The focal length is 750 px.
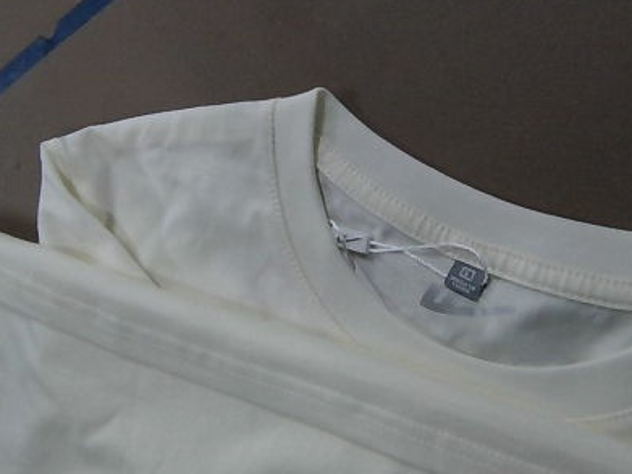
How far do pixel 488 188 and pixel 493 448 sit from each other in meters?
0.10

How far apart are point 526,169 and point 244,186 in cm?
12.1

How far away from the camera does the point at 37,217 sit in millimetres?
377

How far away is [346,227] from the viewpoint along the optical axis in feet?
1.01

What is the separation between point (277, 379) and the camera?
330mm

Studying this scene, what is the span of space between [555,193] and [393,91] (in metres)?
0.08

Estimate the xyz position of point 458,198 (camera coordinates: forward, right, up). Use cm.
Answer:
(28.9, 5.6, 1.5)

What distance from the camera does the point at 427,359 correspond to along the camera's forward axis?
0.983 ft

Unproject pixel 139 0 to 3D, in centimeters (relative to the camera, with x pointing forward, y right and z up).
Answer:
(34.3, -8.0, 10.8)

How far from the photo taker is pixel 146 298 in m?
0.35

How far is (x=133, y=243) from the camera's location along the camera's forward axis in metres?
0.35

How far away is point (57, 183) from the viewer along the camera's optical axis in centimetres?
37.1

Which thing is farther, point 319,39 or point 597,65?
point 319,39

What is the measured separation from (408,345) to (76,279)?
0.17 metres

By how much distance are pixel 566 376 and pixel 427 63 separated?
0.431 ft

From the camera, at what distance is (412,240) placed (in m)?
0.30

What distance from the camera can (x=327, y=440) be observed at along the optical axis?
1.059ft

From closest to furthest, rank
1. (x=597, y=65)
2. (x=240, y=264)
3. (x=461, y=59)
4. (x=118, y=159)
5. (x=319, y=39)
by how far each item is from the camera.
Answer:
(x=597, y=65)
(x=461, y=59)
(x=319, y=39)
(x=240, y=264)
(x=118, y=159)

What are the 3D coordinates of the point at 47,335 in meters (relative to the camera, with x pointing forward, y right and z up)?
(0.380, -0.129, -0.047)

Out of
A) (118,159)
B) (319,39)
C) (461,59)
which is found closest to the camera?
(461,59)

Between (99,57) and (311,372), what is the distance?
0.17 meters

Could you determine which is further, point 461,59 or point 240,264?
point 240,264

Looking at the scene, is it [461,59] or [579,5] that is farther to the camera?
[461,59]
